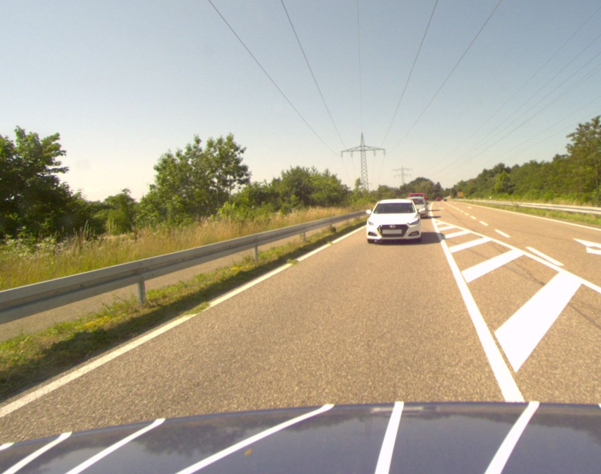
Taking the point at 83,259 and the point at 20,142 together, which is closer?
the point at 83,259

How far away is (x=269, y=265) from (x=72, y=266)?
14.2 feet

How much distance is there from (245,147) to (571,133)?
30598 mm

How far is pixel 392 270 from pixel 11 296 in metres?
6.96

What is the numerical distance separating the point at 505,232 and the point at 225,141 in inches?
996

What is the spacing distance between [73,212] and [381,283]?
18.7 metres

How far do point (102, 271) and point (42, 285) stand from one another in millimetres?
1274

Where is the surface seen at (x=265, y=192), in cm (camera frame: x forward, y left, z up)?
(3739, 263, 403)

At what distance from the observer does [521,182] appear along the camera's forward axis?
209 feet

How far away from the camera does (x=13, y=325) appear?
15.8ft

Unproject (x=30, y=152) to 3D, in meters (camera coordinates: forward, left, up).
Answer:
(19.49, 10.59, 3.59)

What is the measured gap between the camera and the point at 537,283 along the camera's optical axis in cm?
658

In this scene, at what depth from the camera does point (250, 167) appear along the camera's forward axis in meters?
34.4

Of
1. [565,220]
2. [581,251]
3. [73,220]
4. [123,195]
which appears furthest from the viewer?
[123,195]

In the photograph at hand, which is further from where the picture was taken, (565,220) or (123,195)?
(123,195)

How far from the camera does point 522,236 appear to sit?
1357 centimetres

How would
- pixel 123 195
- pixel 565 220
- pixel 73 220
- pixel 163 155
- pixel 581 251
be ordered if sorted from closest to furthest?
pixel 581 251 → pixel 565 220 → pixel 73 220 → pixel 163 155 → pixel 123 195

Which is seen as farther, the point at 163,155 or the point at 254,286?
the point at 163,155

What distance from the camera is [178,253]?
1311cm

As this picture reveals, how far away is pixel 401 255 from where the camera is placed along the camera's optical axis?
10949 millimetres

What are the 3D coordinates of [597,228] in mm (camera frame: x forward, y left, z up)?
(14236, -12363, 223)

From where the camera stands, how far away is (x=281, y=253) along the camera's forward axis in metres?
13.0

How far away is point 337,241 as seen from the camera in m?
15.7
